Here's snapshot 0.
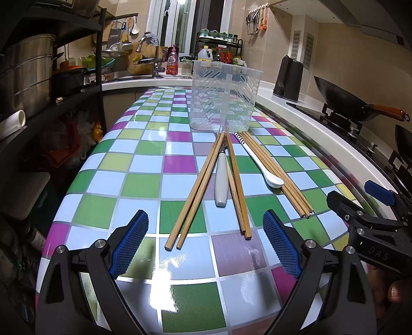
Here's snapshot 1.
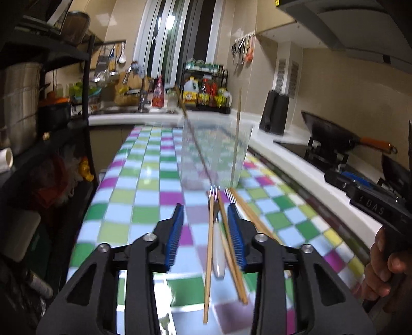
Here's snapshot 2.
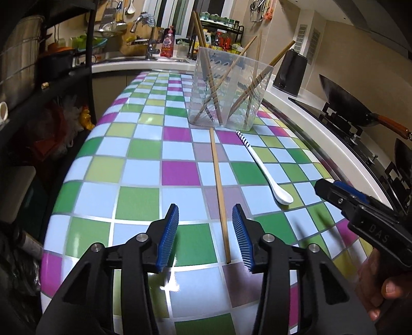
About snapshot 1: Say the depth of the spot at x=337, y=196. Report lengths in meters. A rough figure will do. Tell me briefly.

Close to 0.29 meters.

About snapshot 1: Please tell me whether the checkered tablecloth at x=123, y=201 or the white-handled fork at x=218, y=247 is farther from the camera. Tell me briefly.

It would be the checkered tablecloth.

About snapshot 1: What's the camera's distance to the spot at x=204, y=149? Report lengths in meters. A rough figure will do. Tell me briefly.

Close to 0.32 meters.

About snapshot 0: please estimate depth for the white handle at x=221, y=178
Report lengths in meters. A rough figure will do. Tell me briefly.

That's 0.21 meters.

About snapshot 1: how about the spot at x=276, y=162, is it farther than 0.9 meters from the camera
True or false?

False

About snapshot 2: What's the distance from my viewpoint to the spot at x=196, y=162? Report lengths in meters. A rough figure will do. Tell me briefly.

It's roughly 0.23 meters from the lens.

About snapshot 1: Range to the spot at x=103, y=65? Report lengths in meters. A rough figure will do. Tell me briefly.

Roughly 0.95 meters.

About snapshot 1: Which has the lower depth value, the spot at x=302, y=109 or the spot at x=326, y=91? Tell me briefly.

The spot at x=326, y=91 is closer.

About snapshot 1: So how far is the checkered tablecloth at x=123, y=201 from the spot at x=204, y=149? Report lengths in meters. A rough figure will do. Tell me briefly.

Close to 0.19 meters.

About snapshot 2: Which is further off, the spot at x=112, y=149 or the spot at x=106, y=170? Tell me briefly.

The spot at x=112, y=149 is the more distant one.

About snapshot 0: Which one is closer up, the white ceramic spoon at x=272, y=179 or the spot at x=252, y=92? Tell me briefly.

Should be the white ceramic spoon at x=272, y=179.

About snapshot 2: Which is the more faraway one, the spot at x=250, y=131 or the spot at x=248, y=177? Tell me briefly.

That would be the spot at x=250, y=131.

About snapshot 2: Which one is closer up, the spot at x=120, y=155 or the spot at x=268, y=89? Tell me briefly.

the spot at x=120, y=155

